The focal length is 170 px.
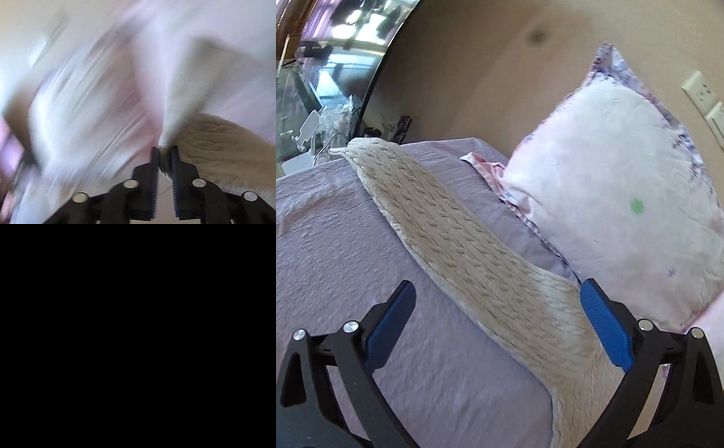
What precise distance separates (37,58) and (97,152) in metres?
0.50

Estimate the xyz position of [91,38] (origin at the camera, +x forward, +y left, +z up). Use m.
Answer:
(0.373, 0.122, 0.179)

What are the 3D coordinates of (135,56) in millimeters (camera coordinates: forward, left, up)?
(341, 7, 118)

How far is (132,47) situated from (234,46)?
0.693 feet

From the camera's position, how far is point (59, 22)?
48.7 centimetres

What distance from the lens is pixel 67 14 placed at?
1.518 feet

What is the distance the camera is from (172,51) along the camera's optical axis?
0.27 meters

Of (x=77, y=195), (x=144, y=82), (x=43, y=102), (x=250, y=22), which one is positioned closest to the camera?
(x=77, y=195)

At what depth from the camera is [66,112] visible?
0.44 meters

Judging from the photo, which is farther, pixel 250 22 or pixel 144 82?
pixel 144 82

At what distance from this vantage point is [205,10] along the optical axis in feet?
0.71

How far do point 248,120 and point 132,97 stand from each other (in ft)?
0.79

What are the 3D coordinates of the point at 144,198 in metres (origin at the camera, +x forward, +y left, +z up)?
(0.074, -0.002, -0.042)

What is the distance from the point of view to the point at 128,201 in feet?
0.23

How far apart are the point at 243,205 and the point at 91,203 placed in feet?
0.23

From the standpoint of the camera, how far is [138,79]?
350 millimetres

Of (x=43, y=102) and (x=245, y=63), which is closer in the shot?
(x=245, y=63)

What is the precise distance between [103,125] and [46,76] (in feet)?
0.99

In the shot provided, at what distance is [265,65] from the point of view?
188 mm

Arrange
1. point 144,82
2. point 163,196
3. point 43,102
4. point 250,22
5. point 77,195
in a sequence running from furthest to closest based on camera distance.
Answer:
point 43,102, point 144,82, point 163,196, point 250,22, point 77,195

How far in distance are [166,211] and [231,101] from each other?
8.09 inches

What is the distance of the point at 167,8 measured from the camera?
0.26 m

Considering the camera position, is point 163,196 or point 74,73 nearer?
point 163,196
